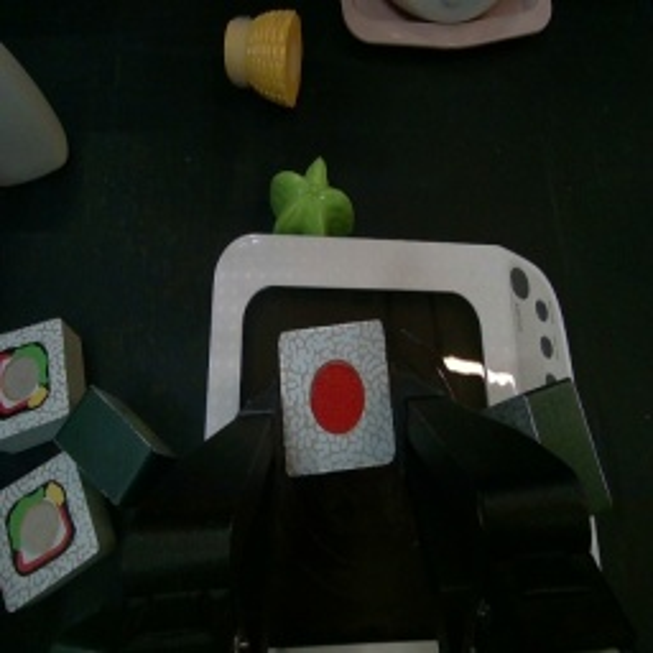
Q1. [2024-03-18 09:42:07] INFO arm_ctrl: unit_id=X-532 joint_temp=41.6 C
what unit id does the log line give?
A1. X-532

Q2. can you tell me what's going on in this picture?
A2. a black gripper holds a patterned block over a white-framed toy stove on a dark surface, with other blocks and a few toy-like items scattered around.

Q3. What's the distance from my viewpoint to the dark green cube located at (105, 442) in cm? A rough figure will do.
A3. 16 centimetres

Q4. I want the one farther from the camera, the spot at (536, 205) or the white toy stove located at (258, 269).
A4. The spot at (536, 205)

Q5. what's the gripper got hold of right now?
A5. a block with a red oval on a crackled white face

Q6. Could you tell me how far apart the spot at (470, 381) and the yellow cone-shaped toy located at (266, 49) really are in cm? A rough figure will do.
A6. 17 centimetres

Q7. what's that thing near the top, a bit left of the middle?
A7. a yellow ridged cone-shaped toy

